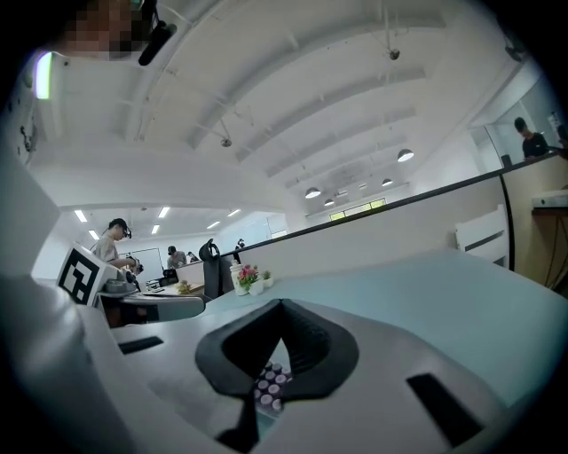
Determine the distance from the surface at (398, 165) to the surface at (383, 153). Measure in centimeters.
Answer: around 78.1 centimeters
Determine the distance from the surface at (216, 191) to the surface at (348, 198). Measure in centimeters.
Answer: around 516.7 centimeters
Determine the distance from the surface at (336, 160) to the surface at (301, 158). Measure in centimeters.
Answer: around 160.9 centimeters
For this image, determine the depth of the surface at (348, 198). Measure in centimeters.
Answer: around 547.3 centimeters
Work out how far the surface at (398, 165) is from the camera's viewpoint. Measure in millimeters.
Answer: around 4182 millimeters
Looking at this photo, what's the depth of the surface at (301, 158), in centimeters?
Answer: around 409.9 centimeters
